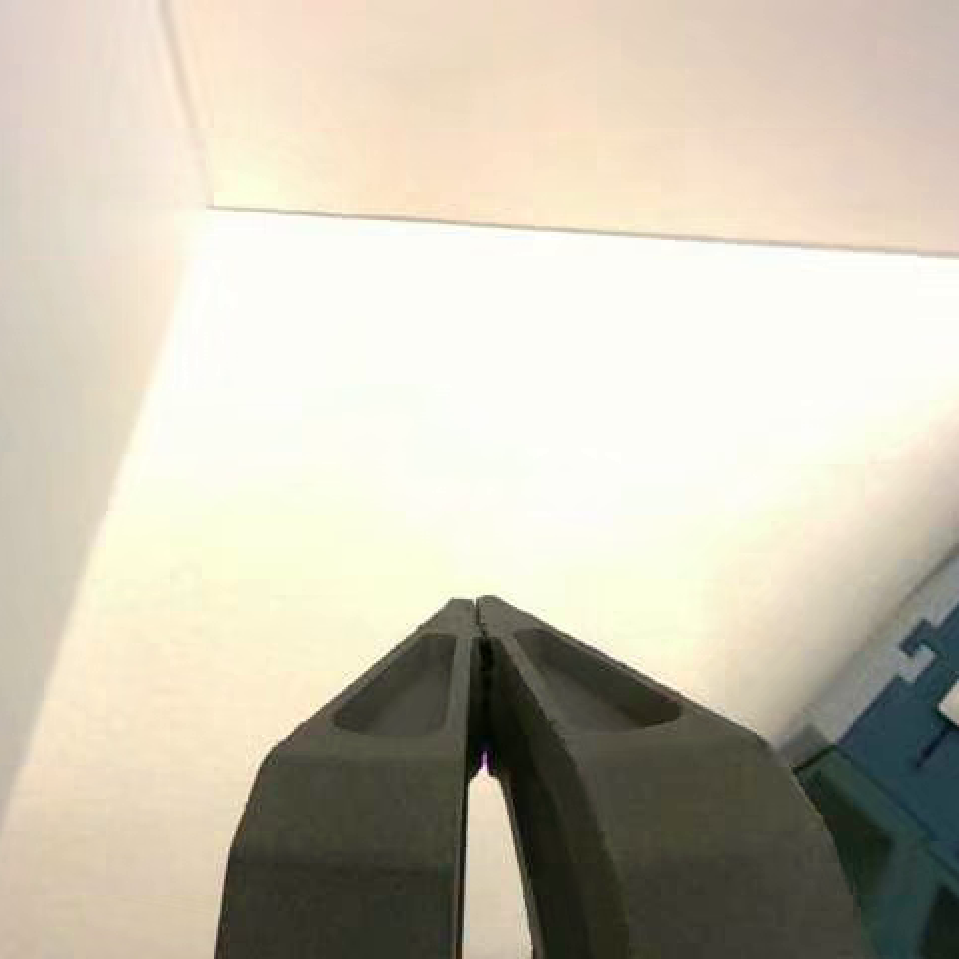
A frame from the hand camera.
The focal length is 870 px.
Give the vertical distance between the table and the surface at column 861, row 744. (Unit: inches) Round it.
3 inches

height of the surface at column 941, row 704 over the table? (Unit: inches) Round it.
4 inches

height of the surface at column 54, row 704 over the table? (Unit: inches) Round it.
0 inches

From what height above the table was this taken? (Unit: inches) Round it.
15 inches

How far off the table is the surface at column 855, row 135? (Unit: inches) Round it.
3 inches

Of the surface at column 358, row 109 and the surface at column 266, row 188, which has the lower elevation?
The surface at column 266, row 188

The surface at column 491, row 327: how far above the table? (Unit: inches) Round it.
0 inches

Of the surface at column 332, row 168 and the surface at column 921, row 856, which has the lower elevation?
The surface at column 332, row 168

